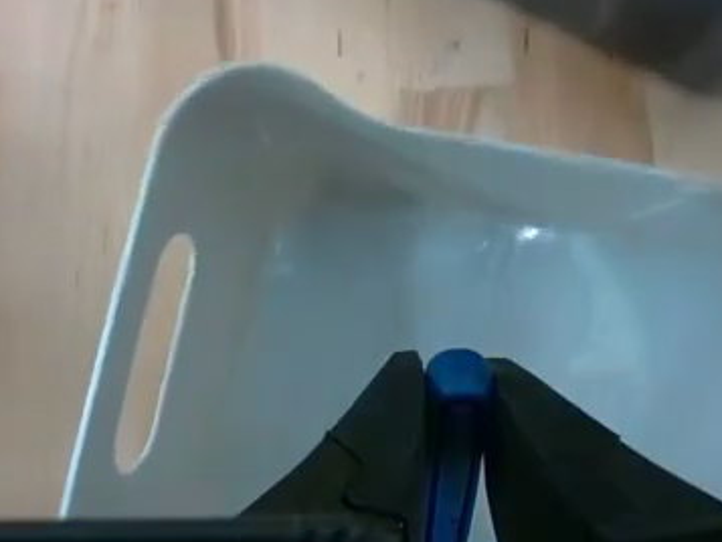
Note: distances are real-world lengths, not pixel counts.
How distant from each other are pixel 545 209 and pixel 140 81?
147 mm

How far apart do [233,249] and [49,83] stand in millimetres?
98

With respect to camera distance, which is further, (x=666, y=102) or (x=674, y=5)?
(x=666, y=102)

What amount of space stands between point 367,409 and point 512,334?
13.1cm

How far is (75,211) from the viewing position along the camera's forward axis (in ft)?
0.758

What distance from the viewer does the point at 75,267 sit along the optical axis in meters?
0.228

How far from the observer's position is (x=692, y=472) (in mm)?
197

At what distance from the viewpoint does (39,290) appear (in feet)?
0.750

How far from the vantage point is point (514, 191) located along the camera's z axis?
198 millimetres

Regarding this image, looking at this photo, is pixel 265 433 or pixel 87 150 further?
pixel 87 150

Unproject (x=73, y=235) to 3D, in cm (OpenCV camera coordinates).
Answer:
(-9.9, -1.2, 23.0)

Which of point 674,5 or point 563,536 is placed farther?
point 674,5

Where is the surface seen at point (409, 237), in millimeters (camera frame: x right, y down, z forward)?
(16, -11, 212)

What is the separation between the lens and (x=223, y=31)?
0.234 meters

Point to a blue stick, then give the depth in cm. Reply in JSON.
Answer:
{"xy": [449, 476], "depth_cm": 9.5}

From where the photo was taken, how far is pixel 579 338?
0.670 ft

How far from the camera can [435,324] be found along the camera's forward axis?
20.9 cm

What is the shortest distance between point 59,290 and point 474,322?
0.141 m
